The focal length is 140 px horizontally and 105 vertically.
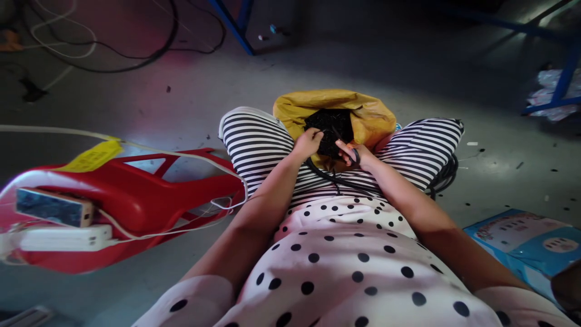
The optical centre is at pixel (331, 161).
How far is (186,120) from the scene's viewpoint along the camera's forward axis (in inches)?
30.18

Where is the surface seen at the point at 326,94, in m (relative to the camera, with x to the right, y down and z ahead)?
(-0.019, -0.331, 0.533)

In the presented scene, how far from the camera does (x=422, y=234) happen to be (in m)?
0.28

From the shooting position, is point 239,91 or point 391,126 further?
point 239,91

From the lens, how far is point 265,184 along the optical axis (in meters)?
0.30

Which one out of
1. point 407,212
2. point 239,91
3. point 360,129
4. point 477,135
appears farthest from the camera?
point 477,135

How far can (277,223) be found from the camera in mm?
283

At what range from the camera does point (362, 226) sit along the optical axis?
9.87 inches

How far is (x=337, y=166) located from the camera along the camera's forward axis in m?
0.63

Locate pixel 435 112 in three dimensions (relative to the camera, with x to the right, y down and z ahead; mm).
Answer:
(638, -401, 882)

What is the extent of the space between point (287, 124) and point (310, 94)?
0.17 m

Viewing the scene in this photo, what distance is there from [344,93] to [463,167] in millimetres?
981

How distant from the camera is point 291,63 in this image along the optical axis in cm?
76.2

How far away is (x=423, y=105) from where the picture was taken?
860 millimetres

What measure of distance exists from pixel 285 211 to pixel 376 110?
22.18 inches

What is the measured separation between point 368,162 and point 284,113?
16.06 inches

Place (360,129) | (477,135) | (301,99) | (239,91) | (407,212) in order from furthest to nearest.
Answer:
(477,135), (239,91), (360,129), (301,99), (407,212)

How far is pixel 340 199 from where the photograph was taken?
0.29 meters

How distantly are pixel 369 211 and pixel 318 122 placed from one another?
586mm

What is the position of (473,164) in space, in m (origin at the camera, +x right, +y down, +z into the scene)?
(0.940, 0.027, 0.954)

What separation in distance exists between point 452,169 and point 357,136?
0.73 meters
